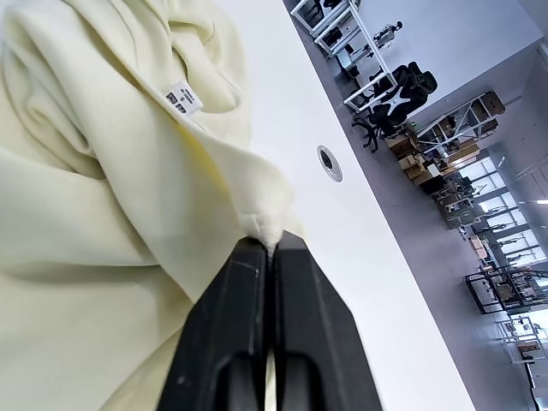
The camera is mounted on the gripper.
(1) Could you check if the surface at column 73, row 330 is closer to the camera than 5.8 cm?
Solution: No
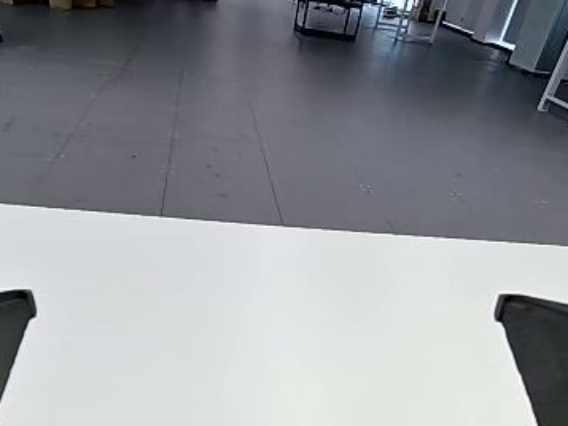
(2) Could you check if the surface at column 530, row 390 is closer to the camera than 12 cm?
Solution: Yes
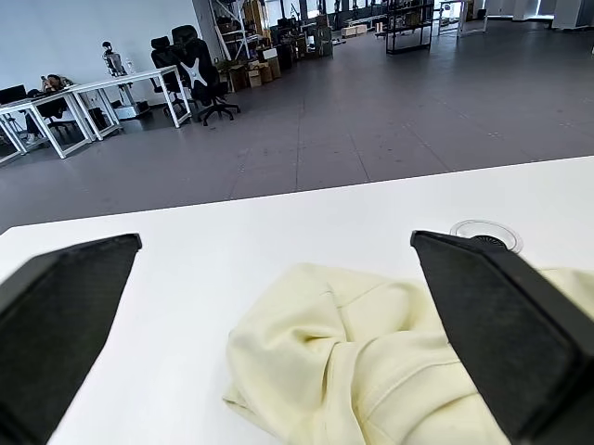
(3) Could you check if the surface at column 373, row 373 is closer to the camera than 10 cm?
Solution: No
